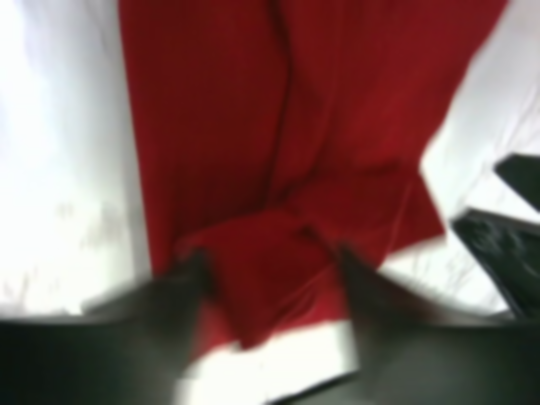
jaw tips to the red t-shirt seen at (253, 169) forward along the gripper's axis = 4.5 cm.
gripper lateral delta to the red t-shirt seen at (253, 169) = Left: 0.9 cm.
